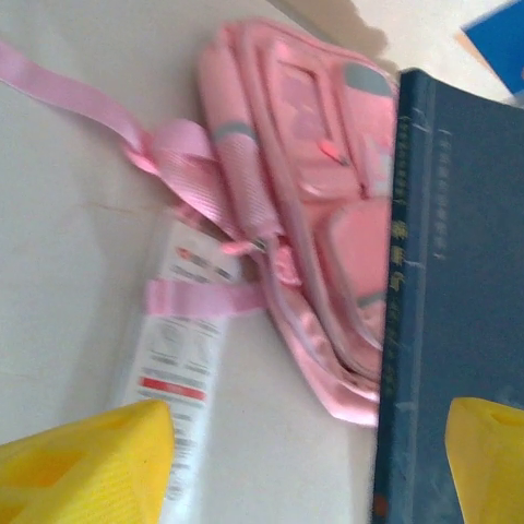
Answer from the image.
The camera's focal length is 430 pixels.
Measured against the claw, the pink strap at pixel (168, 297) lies left.
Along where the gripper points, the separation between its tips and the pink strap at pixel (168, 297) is 19.4 cm.
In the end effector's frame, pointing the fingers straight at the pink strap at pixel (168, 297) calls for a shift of 10.0 cm to the left and 9.0 cm down.
